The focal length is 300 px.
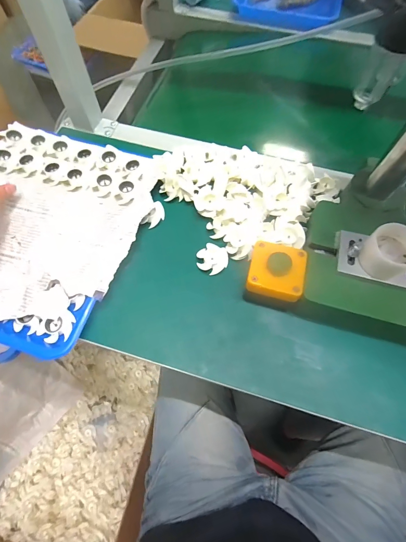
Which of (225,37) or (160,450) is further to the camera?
(225,37)

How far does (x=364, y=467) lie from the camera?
1.583ft

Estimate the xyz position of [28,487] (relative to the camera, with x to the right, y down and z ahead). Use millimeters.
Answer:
(-457, 568, 775)

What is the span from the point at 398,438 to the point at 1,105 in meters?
1.557

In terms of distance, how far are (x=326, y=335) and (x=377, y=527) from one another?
0.970 feet

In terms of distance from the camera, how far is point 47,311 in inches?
14.85

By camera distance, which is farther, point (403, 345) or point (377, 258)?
point (403, 345)

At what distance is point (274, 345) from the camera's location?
0.388 m

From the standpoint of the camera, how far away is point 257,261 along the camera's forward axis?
38.5 cm

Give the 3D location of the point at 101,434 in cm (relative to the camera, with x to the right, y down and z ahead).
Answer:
(-29.4, 47.3, 85.7)

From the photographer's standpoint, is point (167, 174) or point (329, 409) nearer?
point (329, 409)

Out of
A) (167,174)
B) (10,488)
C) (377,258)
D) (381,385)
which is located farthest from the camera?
(10,488)

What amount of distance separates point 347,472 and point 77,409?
71.6 cm

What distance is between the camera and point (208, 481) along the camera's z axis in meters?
0.464

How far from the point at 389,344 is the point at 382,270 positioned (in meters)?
0.117

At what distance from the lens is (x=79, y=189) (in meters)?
0.458

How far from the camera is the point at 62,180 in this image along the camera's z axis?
1.484ft

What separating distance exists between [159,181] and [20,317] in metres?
0.273

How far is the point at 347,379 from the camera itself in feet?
1.245

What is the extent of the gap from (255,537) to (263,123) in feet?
3.135

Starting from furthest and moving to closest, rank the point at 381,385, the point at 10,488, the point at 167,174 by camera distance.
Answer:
the point at 10,488 → the point at 167,174 → the point at 381,385

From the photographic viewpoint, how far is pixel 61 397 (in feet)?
2.775

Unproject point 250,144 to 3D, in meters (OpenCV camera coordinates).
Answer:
(0.156, -0.414, 0.965)
